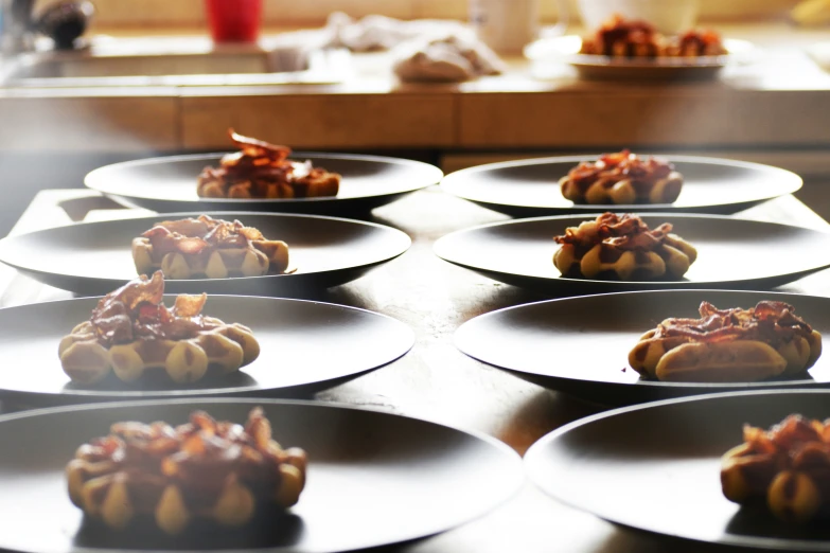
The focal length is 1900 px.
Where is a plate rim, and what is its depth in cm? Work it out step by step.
Location: (615, 207)
Opposite edges: (440, 184), (802, 181)
Size in pixels = √((802 - 440)² + (184 - 181)²) = 362 px
True size ≈ 27.5 cm
Distance from the camera = focal length × true size / size in pixels = 1900 × 27.5 / 362 = 144.3 cm
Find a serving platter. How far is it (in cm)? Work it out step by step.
Location: (549, 199)
Opposite edges: (441, 186), (800, 186)
Size in pixels = 800 - 441 = 359 px
True size ≈ 28.1 cm
Distance from the camera = focal length × true size / size in pixels = 1900 × 28.1 / 359 = 148.7 cm
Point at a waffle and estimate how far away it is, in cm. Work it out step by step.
Location: (184, 474)
Opposite edges: (68, 480), (305, 467)
Size in pixels = √((305 - 68)² + (480 - 467)²) = 237 px
True size ≈ 11.2 cm
Distance from the camera = focal length × true size / size in pixels = 1900 × 11.2 / 237 = 89.8 cm
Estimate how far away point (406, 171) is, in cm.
153.2
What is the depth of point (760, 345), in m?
1.023
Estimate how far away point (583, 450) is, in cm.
93.2
